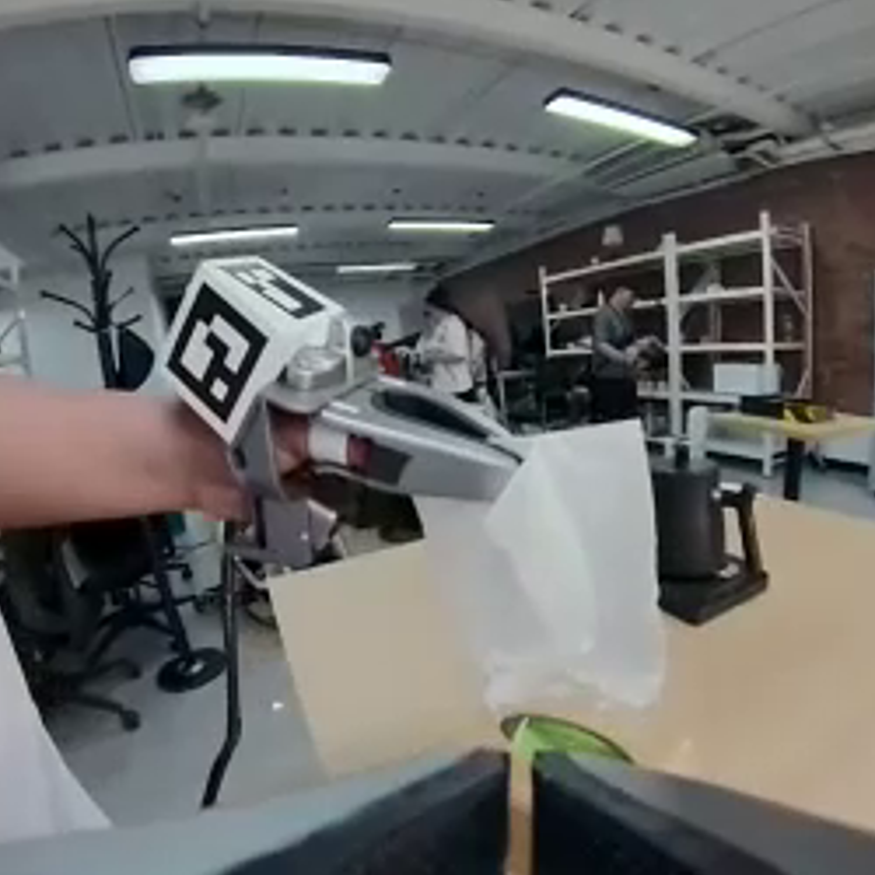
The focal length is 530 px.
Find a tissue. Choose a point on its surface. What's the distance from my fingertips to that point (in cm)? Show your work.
Where the fingertips would meet: pixel (482, 741), depth: about 10.7 cm
Tissue: pixel (565, 554), depth: about 24.7 cm
Forward = object depth - fingertip depth = 24.7 - 10.7 = 14.0 cm
Right of the fingertips: about 3.0 cm
Down from the fingertips: about -2.4 cm
Distance = sqrt(forward^2 + right^2 + down^2) = sqrt(14.0^2 + 3.0^2 + (-2.4)^2) = 14.5 cm
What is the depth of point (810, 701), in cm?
47.5
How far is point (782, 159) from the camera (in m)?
3.36
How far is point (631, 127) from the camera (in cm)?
293.1
